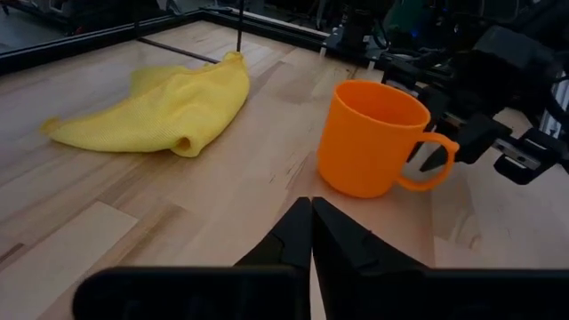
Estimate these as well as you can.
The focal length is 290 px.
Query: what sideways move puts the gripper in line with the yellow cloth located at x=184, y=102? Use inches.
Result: left 4.9 in
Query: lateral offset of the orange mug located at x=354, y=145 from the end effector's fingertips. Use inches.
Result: right 1.9 in
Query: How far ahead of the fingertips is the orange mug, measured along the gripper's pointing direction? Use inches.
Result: 5.7 in
